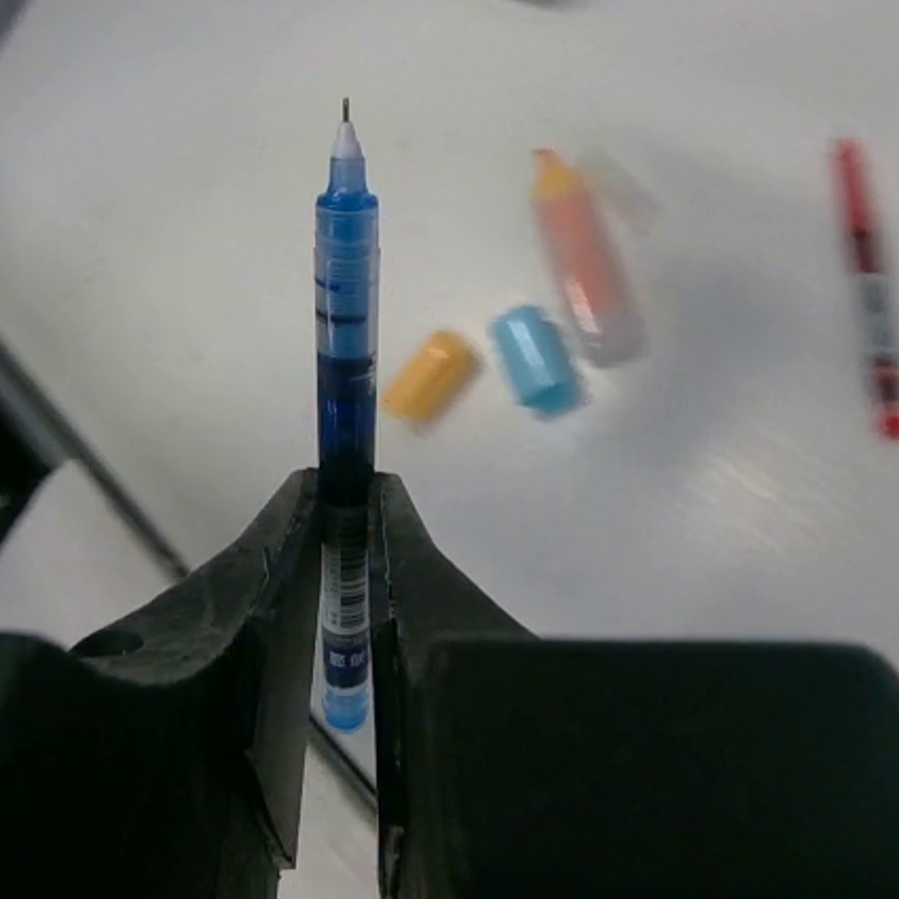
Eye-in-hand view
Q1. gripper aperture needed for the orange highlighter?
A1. Best guess: 1.0 inches.

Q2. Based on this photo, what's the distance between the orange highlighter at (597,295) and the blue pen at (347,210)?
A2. roughly 9.6 inches

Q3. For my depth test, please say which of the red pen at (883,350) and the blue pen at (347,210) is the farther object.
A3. That's the red pen.

